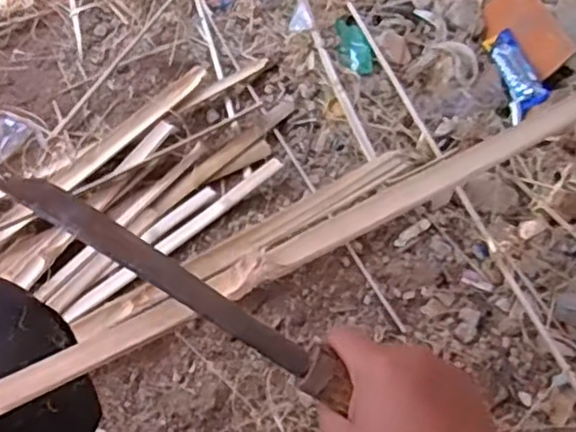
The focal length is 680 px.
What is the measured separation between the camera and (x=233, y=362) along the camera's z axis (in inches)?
34.30

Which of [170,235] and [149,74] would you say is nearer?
[170,235]

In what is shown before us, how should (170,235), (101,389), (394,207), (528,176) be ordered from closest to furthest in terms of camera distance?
(394,207)
(101,389)
(170,235)
(528,176)

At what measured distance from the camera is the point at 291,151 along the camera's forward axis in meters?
1.092

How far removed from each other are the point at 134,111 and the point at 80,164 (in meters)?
0.159

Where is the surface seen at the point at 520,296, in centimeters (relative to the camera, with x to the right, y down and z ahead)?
(32.6, 11.3, 97.5)

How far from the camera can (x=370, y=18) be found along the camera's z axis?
1.197 m

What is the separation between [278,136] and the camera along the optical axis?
109.8 centimetres

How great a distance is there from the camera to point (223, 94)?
112.7cm

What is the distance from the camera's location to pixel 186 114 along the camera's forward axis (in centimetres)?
110.3

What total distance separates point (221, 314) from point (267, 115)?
73.0cm

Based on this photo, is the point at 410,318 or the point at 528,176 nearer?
the point at 410,318

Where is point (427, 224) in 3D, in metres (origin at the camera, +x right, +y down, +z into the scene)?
(0.209, 0.012, 1.035)

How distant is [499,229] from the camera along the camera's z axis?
1031 mm

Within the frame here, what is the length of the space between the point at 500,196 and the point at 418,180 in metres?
0.575

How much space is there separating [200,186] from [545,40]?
62.4cm

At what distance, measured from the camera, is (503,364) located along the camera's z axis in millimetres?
920

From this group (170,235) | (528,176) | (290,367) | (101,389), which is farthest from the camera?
(528,176)

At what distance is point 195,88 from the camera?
1.095 meters

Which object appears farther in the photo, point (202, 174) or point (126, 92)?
point (126, 92)

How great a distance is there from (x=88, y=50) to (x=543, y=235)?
80.5 centimetres

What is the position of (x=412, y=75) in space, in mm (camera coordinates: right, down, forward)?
(205, -231, 1139)

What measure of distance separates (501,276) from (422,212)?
146 mm
